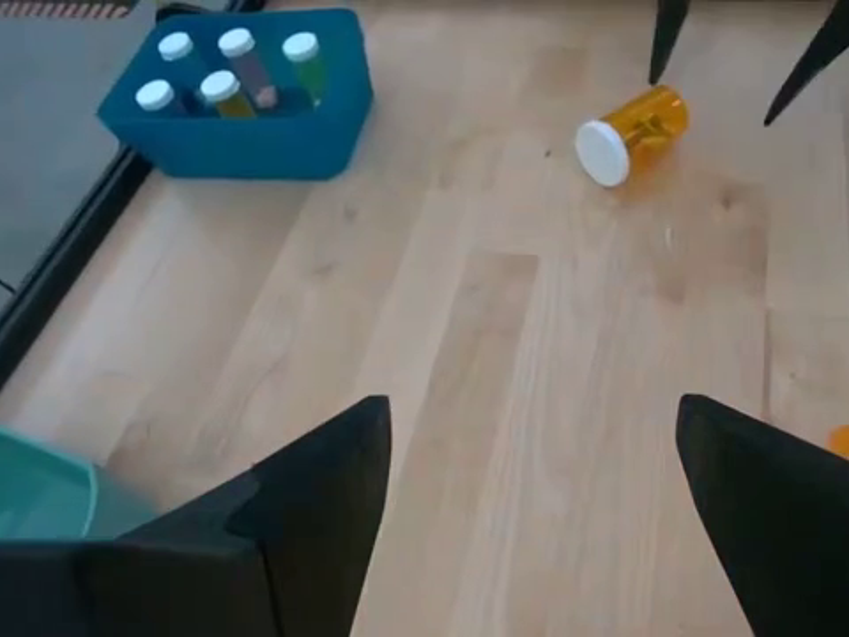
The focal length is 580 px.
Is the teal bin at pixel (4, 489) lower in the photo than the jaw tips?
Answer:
yes
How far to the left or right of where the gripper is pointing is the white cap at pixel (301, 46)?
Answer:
left 151 mm
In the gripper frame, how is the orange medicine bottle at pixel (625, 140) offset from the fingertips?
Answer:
right 78 mm, up 41 mm, forward 290 mm
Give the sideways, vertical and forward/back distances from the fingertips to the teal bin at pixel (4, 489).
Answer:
left 309 mm, down 160 mm, forward 197 mm
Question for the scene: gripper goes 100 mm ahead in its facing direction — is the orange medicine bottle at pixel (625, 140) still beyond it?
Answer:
yes
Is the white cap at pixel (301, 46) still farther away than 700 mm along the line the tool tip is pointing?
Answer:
no
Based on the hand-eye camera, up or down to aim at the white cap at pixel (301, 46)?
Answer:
up
